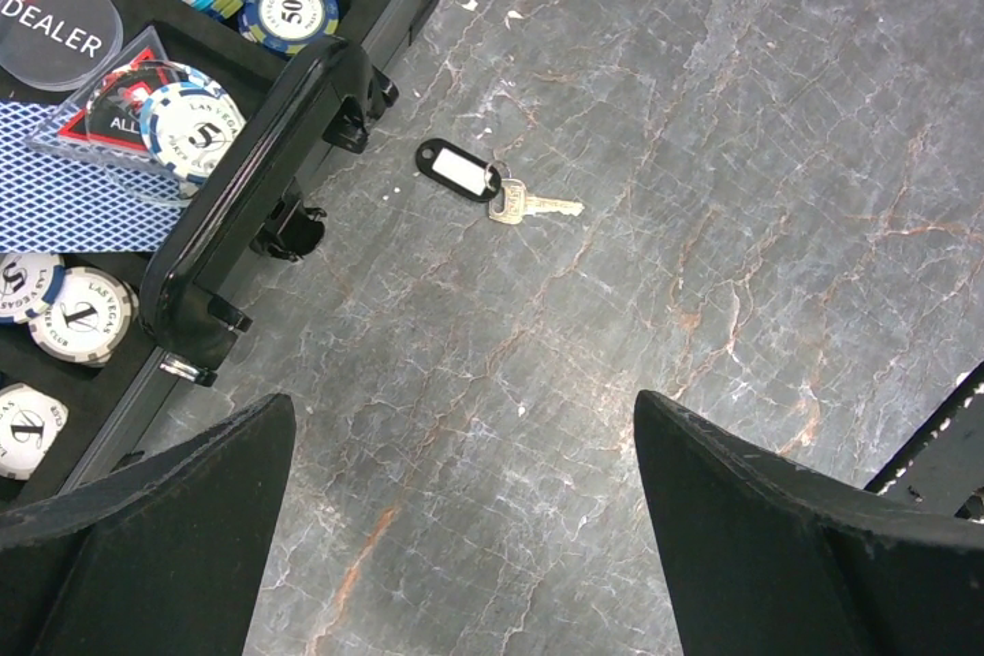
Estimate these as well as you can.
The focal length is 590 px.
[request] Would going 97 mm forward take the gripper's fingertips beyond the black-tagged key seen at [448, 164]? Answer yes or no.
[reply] no
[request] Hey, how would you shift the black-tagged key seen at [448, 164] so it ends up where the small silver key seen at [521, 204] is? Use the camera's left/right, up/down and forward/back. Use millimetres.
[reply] 39 mm to the right / 20 mm down / 5 mm forward
